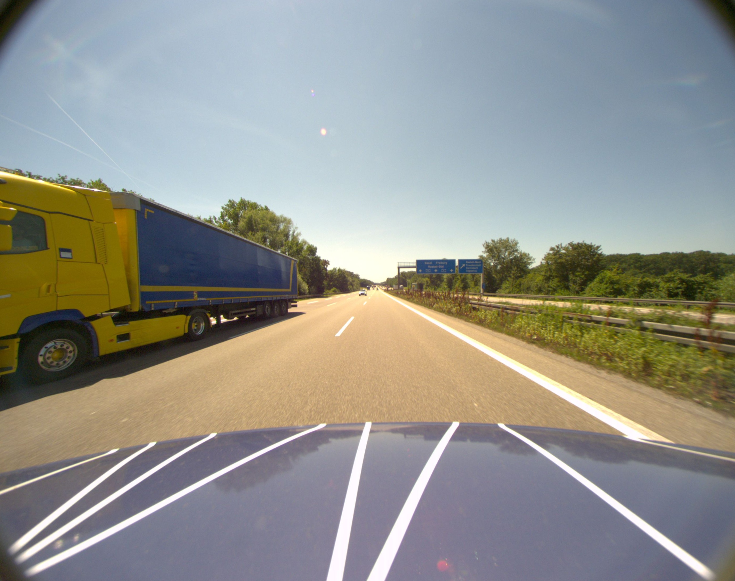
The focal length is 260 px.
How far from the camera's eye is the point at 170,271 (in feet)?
24.8

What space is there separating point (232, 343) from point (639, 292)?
3756 centimetres

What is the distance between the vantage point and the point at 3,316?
4.21 meters

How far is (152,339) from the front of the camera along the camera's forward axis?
6.91m

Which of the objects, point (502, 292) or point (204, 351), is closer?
point (204, 351)

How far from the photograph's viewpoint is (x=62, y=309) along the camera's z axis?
4989 millimetres

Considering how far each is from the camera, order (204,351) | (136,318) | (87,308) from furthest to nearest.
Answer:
1. (136,318)
2. (204,351)
3. (87,308)

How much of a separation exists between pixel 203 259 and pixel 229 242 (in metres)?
1.90

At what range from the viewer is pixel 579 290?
115 feet

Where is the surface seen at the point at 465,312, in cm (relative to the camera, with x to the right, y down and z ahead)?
(508, 98, 1357)

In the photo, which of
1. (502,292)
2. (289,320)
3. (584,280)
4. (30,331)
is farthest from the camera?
(502,292)

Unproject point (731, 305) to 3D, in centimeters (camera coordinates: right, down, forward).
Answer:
(2478, 82, 1764)

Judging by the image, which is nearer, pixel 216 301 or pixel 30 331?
pixel 30 331

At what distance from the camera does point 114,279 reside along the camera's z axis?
19.7 feet

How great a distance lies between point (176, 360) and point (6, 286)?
320cm

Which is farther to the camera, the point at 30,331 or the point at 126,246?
the point at 126,246

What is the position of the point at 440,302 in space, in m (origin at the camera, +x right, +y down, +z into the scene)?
(5.02, 0.66, 18.11)

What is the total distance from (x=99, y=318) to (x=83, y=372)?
44.3 inches

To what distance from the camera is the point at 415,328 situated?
10461mm

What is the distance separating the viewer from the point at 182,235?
318 inches

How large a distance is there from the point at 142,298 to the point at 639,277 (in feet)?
130

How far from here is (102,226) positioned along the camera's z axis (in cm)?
582

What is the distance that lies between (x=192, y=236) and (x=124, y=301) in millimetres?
3153
